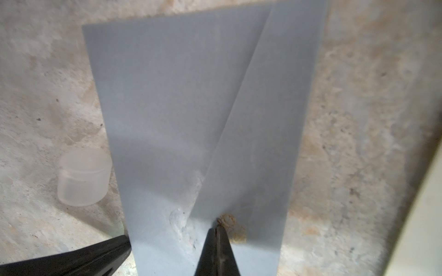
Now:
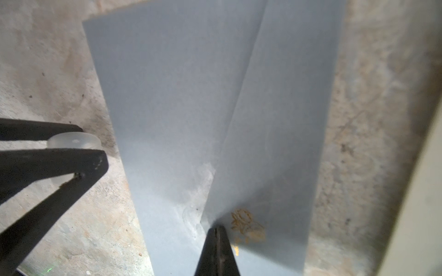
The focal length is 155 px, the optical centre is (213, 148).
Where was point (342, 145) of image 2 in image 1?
[351, 189]
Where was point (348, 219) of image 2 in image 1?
[352, 248]
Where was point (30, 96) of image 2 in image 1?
[38, 119]
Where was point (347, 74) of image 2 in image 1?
[358, 134]
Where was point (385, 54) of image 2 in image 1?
[389, 123]
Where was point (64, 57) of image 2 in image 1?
[84, 88]
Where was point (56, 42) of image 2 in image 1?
[77, 73]
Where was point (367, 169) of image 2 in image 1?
[370, 209]
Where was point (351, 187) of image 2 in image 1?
[356, 223]
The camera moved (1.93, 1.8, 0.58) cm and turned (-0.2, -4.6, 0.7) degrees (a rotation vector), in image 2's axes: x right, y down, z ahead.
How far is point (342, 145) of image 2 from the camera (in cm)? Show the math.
Same point in image 1: (351, 189)
Lens distortion: small
Corrected for the turn = (351, 189) rotated by (0.2, 4.6, -0.7) degrees = (375, 190)
Disparity in y = 190 - 145 = 45 px
Pixels from centre = 190 - 148 = 42 px
Depth = (focal length · move down - pixels from centre · move ahead) / disparity = (155 · 1.8 - 42 · 0.58) / 45 = (279 - 24.36) / 45 = 254.64 / 45 = 5.7 cm
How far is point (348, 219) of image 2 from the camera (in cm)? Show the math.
Same point in image 1: (352, 248)
Lens distortion: small, but non-square pixels can throw off triangulation
Estimated depth ≈ 6.9 cm
